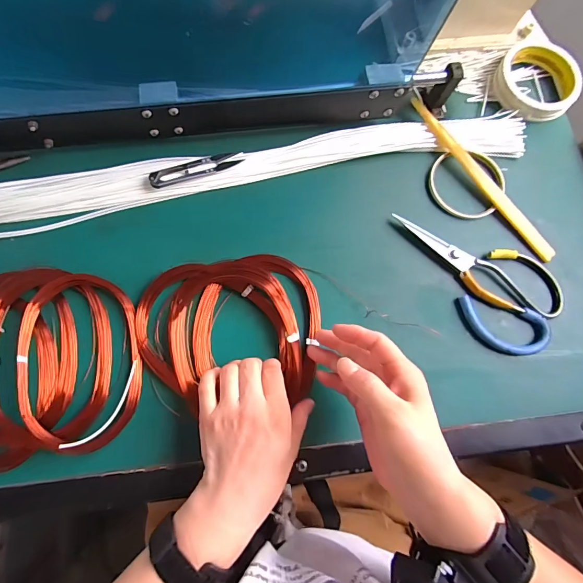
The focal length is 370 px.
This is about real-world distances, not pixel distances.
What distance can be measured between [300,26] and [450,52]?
18.5 centimetres

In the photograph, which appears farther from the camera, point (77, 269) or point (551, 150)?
point (551, 150)

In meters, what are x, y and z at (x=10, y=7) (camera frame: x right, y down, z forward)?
(-0.334, -0.337, 0.406)

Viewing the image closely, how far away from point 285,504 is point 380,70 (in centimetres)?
48.7

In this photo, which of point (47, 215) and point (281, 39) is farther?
point (281, 39)

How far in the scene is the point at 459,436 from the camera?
14.35 inches

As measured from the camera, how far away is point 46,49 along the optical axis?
1.357 feet

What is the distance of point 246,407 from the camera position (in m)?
0.297

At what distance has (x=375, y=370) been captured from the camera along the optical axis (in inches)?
12.00

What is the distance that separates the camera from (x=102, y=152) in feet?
1.346

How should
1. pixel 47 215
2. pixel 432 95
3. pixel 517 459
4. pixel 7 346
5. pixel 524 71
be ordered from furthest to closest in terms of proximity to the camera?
pixel 517 459
pixel 524 71
pixel 432 95
pixel 47 215
pixel 7 346

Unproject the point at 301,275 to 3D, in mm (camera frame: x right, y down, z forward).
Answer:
(8, -16, 382)

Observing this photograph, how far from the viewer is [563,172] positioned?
0.451 m

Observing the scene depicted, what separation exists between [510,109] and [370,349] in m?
0.362

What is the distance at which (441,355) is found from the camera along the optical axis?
0.401 m

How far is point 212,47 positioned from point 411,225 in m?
0.330

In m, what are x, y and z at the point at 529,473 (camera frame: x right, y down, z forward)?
(0.660, 0.511, 1.120)

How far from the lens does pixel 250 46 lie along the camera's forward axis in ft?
1.515

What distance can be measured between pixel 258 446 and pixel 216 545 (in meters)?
0.073

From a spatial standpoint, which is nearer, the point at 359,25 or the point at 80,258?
the point at 80,258

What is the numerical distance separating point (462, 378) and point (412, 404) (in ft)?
0.533

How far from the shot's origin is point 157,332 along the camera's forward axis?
355 mm

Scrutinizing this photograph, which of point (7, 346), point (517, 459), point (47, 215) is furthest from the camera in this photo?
point (517, 459)
